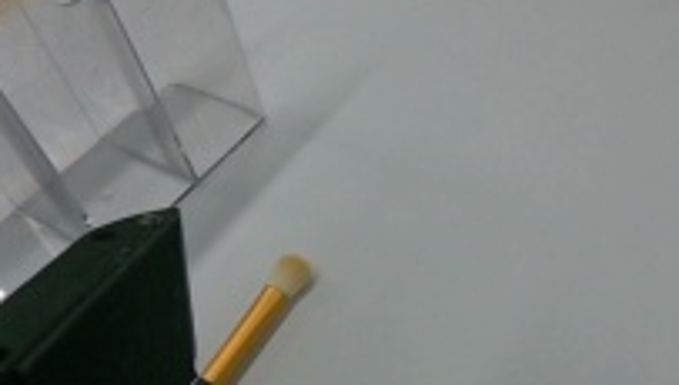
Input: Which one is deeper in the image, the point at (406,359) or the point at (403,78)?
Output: the point at (403,78)
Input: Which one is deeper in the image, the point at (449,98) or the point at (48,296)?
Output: the point at (449,98)
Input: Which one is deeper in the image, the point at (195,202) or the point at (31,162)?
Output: the point at (195,202)
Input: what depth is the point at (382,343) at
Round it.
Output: around 9 in
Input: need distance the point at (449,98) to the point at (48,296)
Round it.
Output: around 9 in
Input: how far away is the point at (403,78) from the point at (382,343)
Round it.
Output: around 5 in
